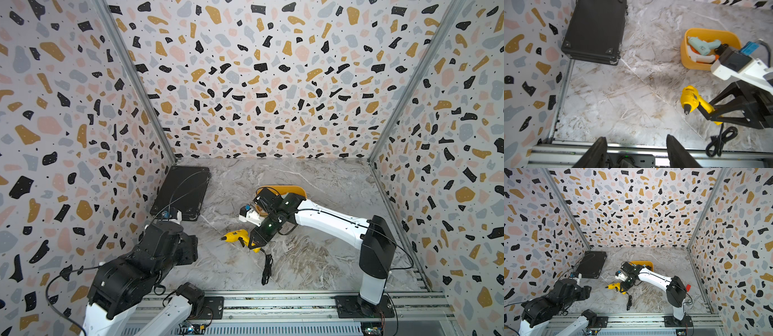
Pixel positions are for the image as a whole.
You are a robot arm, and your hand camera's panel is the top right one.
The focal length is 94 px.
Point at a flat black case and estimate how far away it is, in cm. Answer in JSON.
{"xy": [594, 29], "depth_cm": 36.7}
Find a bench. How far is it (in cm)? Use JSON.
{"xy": [620, 94], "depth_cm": 37.6}
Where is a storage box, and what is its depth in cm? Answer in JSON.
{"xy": [707, 31], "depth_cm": 40.3}
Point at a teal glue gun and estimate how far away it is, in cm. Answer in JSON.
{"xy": [703, 45], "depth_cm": 39.0}
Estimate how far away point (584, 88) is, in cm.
37.4
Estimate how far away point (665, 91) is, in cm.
38.8
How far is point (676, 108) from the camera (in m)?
0.374
